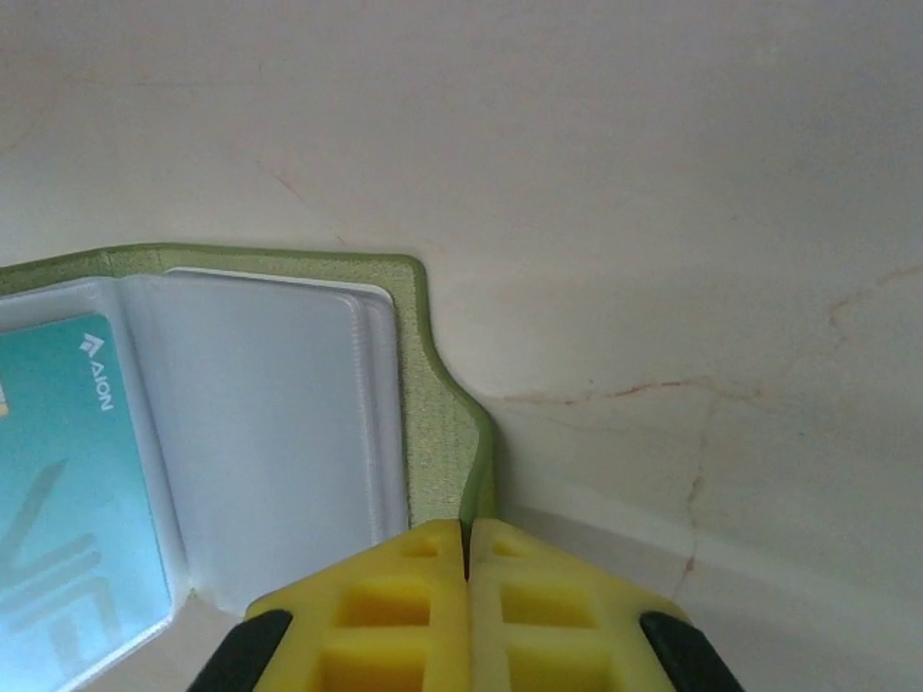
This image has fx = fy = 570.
- Does shifting the teal card leftward increase its distance from the gripper? Return JSON.
- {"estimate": true}
- For a robot that picked up the green cover at pixel column 447, row 428, which way would it carry it to reach the teal card, left or right in the frame? Return JSON.
- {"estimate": "left"}
- To land on the green cover at pixel column 447, row 428, should the teal card move up or down on screen? Return JSON.
- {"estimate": "up"}
